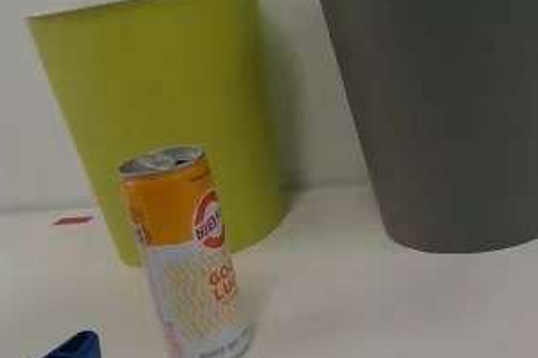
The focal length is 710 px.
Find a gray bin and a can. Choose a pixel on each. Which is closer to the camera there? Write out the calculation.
Gray bin: pixel (456, 89), depth ≈ 49.0 cm
Can: pixel (180, 232), depth ≈ 41.1 cm
Compare the depths: 41.1 < 49.0
Closer to the camera: can
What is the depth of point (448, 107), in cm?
49.6
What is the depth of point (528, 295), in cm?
46.2
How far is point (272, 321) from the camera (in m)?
0.49
